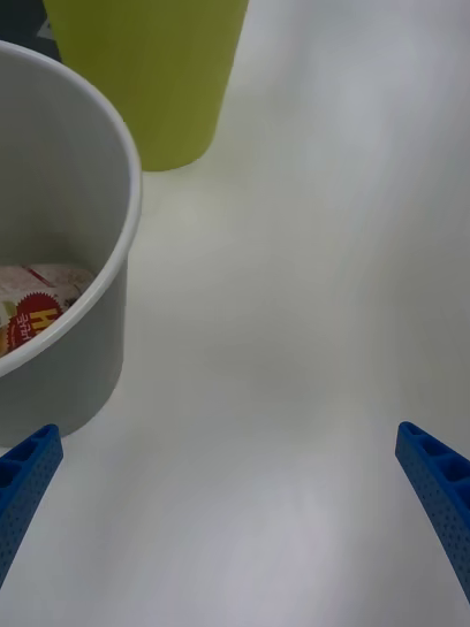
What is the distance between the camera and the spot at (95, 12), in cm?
33.4 centimetres.
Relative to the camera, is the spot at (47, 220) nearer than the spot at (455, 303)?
Yes.
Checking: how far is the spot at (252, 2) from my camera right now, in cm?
68.9 centimetres.
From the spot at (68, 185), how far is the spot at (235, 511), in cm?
28.3 centimetres.
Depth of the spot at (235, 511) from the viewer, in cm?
37.1 centimetres.
